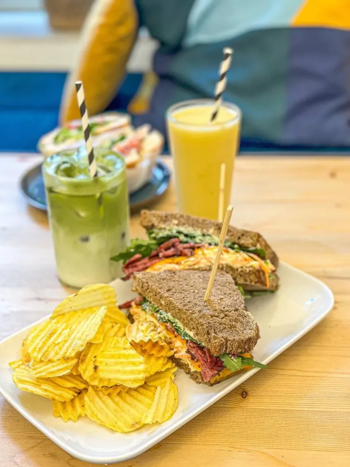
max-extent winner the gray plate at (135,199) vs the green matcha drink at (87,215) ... gray plate
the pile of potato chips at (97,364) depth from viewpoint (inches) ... 24
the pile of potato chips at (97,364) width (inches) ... 5
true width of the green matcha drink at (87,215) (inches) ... 3
